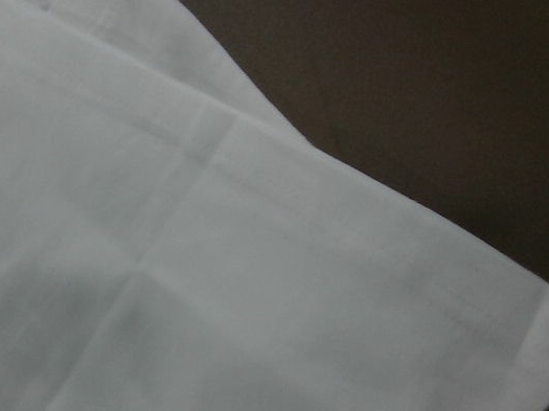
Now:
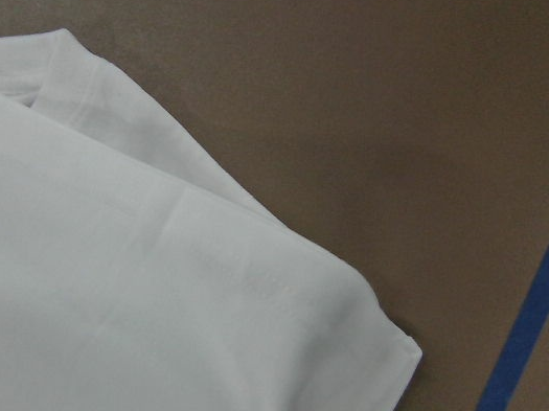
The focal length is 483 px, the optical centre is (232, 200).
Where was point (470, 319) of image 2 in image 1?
out of view
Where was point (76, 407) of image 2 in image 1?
[221, 408]
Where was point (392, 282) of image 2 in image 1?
out of view
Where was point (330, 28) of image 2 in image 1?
out of view
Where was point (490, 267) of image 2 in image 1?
out of view
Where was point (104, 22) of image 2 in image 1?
out of view
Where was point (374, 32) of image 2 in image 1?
out of view
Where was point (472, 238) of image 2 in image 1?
out of view
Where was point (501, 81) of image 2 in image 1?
out of view
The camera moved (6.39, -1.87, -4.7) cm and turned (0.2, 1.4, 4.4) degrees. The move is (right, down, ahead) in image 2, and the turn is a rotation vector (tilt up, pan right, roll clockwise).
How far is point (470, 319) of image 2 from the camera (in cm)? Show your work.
Same point in image 1: out of view, so can't triangulate
Depth by eye ≈ 18.9 cm
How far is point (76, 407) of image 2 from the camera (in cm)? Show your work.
Same point in image 1: (221, 408)
Lens distortion: small
With the camera's turn undone = (221, 408) rotated by (-0.2, -1.4, -4.4) degrees = (225, 411)
Shift in x = 225 - 76 = 149 px
Pixels from centre = 225 - 232 = -7 px
Depth = (focal length · move right - pixels from centre · move ahead) / shift = (483 · 6.39 - (-7) · (-4.7)) / 149 = (3086.37 - 32.9) / 149 = 3053.47 / 149 = 20.5 cm
